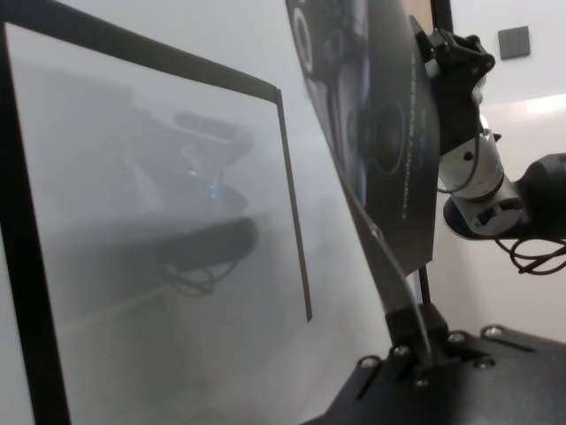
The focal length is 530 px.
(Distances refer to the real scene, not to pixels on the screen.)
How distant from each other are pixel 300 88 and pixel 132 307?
347mm

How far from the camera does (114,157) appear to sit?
9.56 inches

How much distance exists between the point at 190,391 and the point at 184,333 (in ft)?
0.101

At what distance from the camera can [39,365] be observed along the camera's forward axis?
0.190 meters

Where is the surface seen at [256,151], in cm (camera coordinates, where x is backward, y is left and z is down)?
(-40.6, 2.6, -5.4)

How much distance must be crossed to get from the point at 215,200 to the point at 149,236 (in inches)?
3.08

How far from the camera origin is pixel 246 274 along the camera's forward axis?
1.203 feet

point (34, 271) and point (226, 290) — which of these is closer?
point (34, 271)

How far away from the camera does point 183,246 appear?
0.292 m

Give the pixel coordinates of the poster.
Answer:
(389, 132)

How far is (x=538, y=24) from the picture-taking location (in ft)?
5.292

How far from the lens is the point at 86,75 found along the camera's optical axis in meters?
0.230

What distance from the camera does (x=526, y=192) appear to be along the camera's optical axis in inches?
24.81

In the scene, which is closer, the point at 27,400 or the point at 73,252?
the point at 27,400

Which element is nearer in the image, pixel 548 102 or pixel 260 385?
pixel 260 385

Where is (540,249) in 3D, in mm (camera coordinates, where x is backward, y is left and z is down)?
(-1521, -712, 76)

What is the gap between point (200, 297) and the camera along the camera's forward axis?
0.304m

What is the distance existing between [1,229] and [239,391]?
199 mm
